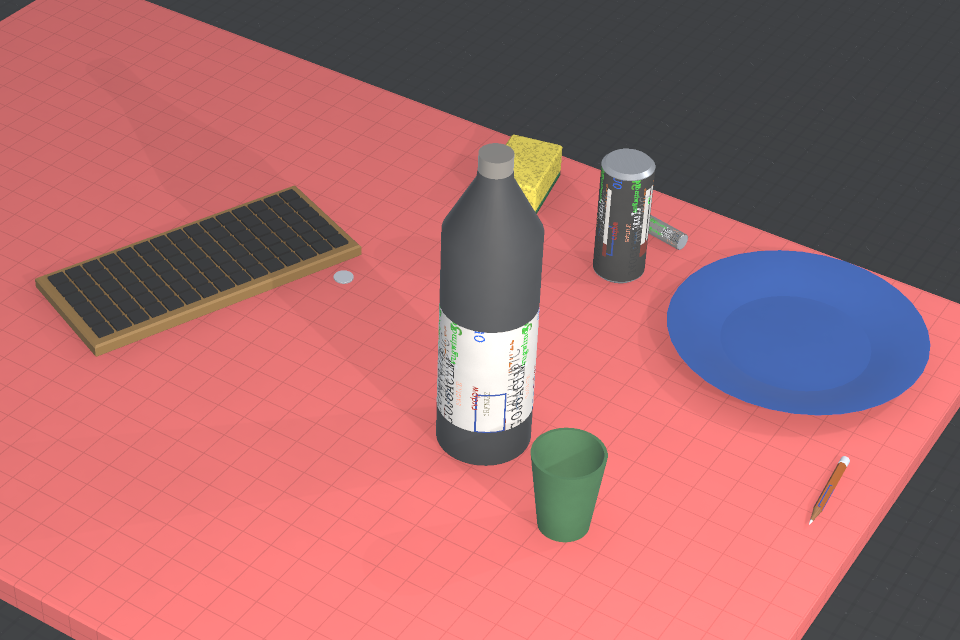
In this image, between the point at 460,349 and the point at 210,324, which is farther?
the point at 210,324

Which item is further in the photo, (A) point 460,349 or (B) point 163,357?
(B) point 163,357

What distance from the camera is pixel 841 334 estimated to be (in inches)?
78.59

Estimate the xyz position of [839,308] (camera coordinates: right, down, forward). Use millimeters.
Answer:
(360, -12, 2028)

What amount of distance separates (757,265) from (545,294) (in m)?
0.220

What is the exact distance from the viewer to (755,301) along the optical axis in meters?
2.033

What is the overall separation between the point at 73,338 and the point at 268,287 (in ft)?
0.654

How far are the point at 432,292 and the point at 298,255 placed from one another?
0.466 ft

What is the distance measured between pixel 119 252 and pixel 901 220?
1843 millimetres

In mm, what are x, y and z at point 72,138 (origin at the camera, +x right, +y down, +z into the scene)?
(-448, -200, 2228)

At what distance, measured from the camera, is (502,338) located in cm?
174.5

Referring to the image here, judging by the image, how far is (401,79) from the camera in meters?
3.823

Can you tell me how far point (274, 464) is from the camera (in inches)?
71.98

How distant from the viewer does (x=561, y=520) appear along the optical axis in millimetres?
1742

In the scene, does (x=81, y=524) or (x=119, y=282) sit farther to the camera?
(x=119, y=282)

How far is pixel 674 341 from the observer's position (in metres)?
1.952

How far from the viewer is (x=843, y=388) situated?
1.929m

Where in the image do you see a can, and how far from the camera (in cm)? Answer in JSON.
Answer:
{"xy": [623, 215], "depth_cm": 199.8}

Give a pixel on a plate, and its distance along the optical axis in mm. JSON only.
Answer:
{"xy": [798, 332], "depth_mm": 1996}
